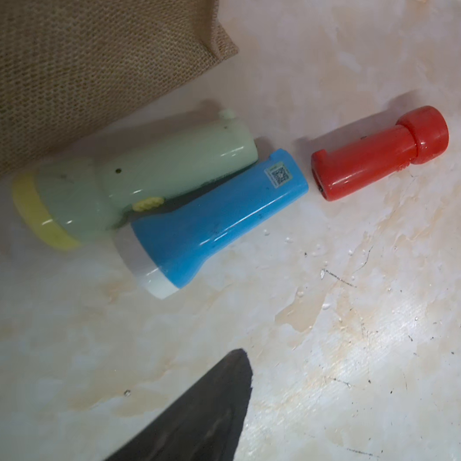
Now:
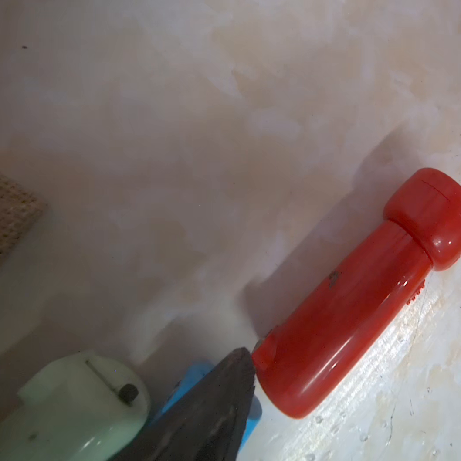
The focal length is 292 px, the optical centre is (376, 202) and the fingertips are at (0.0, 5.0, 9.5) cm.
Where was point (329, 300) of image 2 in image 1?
[358, 146]
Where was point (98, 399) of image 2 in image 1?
[249, 130]
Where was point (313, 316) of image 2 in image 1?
[348, 150]
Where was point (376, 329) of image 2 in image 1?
[378, 173]
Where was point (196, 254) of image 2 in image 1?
[293, 105]
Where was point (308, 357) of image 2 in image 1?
[341, 164]
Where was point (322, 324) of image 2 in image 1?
[352, 154]
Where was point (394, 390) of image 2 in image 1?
[375, 236]
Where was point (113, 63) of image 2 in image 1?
[284, 3]
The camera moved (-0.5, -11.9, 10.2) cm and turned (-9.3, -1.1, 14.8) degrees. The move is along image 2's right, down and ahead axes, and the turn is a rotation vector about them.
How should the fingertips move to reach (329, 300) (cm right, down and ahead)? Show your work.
Match in image 1: (358, 146)
Lens distortion: small
Corrected for the turn = (358, 146) rotated by (9.3, 1.1, -14.8) degrees = (342, 102)
Disparity in y = 102 − 300 = -198 px
Pixels from centre = 102 − 202 = -100 px
Depth = (focal length × move down − pixels from centre × move ahead) / disparity = (292 × (-11.9) − (-100) × 10.2) / (-198) = (-3474.8 − (-1020)) / (-198) = -2454.8 / (-198) = 12.4 cm
Right of the camera ≈ -2.0 cm
Down from the camera ≈ 3.9 cm
Offset = (right, down, depth) − fingertips = (-2.0, 3.9, 12.4) − (0.0, 5.0, 9.5) = (-2.0, -1.1, 2.9) cm
Between the fingers? no
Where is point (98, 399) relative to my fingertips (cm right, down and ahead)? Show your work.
Match in image 1: (249, 130)
Lens distortion: small, but non-square pixels can throw off triangulation
Depth ≈ 9.8 cm
Right of the camera ≈ -9.4 cm
Down from the camera ≈ 6.2 cm
Offset = (right, down, depth) − fingertips = (-9.4, 6.2, 9.8) − (0.0, 5.0, 9.5) = (-9.4, 1.2, 0.3) cm
Between the fingers? no
